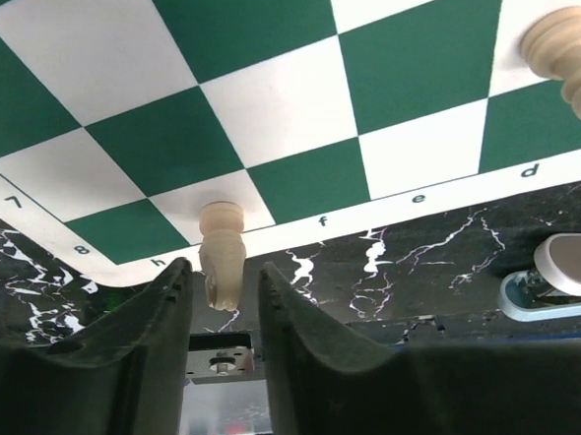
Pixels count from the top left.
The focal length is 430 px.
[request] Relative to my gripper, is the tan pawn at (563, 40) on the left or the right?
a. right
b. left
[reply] a.
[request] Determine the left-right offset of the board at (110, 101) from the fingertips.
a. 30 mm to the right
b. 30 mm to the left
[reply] b.
